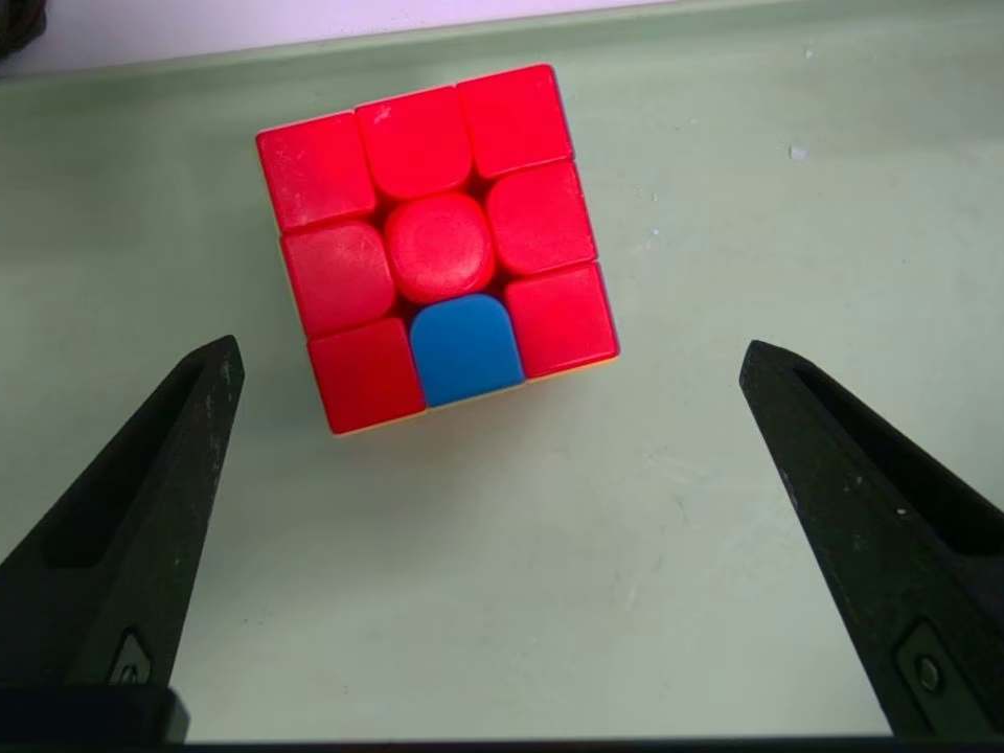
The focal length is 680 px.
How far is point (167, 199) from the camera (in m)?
0.17
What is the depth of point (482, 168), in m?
0.12
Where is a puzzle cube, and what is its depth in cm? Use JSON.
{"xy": [441, 246], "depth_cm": 12.0}
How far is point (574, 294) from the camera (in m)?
0.12
